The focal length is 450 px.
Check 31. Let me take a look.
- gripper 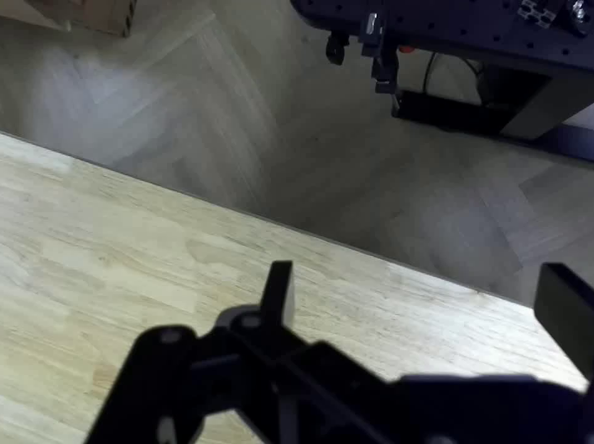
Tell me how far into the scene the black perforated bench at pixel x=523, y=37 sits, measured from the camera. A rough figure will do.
about 45 cm
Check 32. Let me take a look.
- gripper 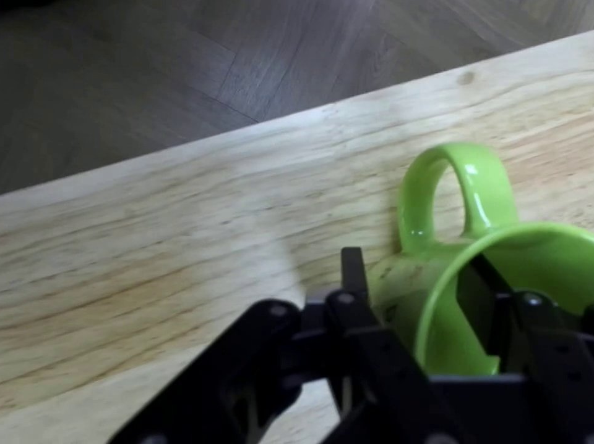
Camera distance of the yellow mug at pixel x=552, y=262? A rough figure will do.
about 16 cm
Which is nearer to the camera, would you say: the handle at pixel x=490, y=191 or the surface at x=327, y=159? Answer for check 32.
the handle at pixel x=490, y=191
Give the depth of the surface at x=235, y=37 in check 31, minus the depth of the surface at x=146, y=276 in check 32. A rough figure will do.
115 cm
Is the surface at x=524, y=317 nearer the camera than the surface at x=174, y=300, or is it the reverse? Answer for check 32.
the surface at x=524, y=317
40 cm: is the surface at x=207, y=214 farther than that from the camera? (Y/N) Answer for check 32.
N
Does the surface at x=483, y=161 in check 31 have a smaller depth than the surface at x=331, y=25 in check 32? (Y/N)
N
